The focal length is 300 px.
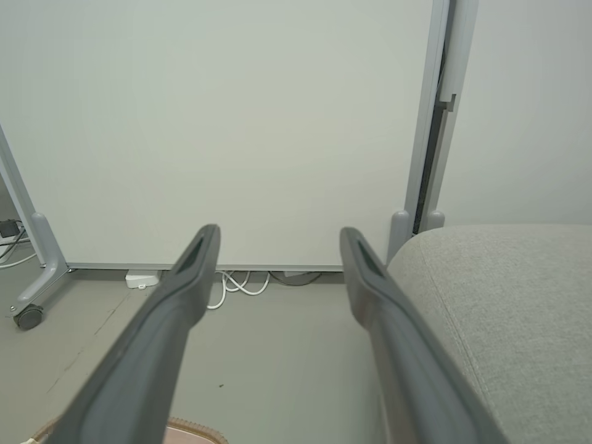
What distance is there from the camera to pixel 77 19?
55.3 centimetres

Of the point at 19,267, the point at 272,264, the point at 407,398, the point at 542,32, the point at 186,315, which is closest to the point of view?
the point at 407,398

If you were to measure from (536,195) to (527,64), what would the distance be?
287 mm

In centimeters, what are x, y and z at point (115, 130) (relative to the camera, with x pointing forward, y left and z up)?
(65.8, 40.9, 20.7)

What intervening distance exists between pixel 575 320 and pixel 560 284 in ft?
0.168

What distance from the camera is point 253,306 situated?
31.37 inches

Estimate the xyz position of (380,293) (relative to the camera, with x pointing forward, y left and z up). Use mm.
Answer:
(78, -21, -18)

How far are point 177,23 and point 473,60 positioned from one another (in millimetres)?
563

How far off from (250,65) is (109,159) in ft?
1.317

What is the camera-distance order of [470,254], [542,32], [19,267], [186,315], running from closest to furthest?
[186,315]
[470,254]
[542,32]
[19,267]

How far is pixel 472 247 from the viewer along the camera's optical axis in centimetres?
39.4

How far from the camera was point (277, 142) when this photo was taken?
65.9cm

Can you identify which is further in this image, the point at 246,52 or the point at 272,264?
the point at 272,264

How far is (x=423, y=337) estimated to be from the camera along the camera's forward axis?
0.066 metres

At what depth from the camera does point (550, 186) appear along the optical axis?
2.222 feet

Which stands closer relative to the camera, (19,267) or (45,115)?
(45,115)

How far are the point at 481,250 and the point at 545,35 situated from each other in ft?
1.505

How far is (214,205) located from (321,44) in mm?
423

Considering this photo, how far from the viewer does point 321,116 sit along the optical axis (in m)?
0.630

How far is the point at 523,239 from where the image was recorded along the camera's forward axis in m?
0.397

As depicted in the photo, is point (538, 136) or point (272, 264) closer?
point (538, 136)

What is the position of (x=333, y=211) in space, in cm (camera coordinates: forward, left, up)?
(73.6, -8.8, 2.5)

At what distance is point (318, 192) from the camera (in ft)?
2.339
